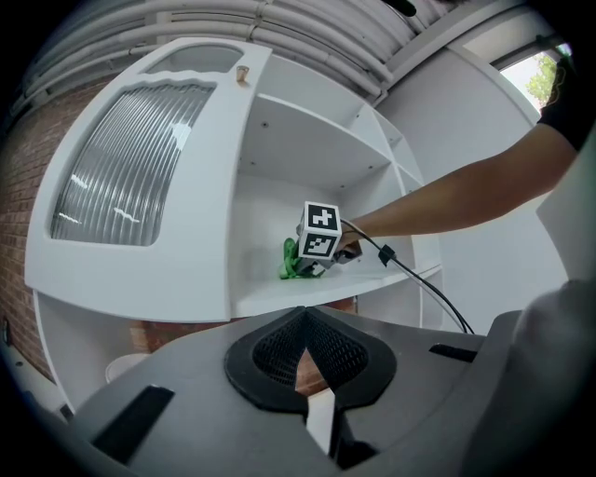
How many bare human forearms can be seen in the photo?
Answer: There is one bare forearm.
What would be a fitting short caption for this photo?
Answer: Reaching into a white cabinet
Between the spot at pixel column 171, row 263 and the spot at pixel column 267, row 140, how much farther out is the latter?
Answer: Roughly 19.1 centimeters farther from the camera.
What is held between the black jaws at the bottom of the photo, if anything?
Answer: Nothing
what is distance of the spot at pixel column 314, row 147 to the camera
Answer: That's 31.1 centimeters.
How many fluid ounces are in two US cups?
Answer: Two US cups contain 16 fluid ounces.
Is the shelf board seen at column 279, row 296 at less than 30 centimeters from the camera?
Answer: yes
